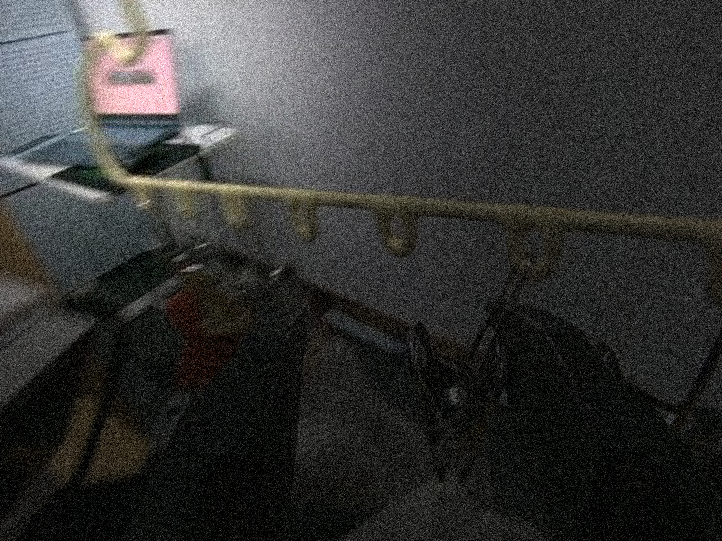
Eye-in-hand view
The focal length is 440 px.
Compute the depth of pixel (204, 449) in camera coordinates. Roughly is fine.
0.06 meters
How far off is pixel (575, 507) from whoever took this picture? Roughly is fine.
0.06 meters
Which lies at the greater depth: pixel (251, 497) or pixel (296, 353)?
Pixel (296, 353)
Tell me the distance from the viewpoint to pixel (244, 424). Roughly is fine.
0.06 meters
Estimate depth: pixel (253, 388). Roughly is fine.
0.07 meters
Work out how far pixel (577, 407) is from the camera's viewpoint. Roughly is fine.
0.07 meters
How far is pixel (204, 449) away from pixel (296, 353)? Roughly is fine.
0.03 meters
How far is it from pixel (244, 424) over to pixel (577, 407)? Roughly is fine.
0.05 meters
